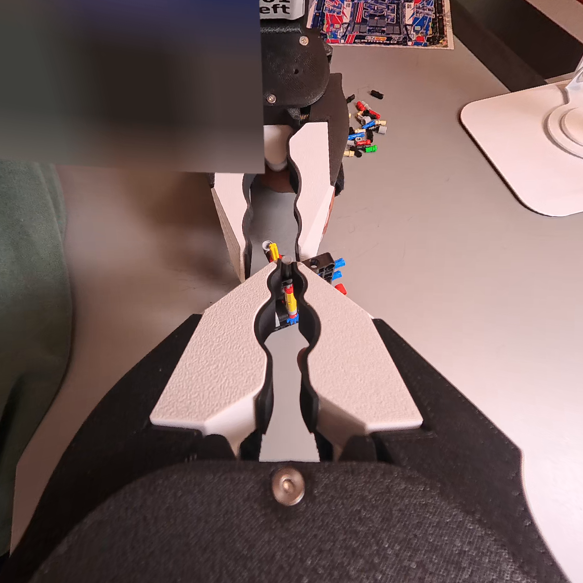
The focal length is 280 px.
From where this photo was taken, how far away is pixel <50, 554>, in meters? 0.044 m from the camera.
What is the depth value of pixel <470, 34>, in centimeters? Roughly 38.3 cm.
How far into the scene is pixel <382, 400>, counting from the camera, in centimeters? About 6.9 cm from the camera.
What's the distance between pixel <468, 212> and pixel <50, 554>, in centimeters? My estimate is 33.0 cm.
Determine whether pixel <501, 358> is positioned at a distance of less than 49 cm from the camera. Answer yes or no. Yes
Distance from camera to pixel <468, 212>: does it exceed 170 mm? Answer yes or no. Yes
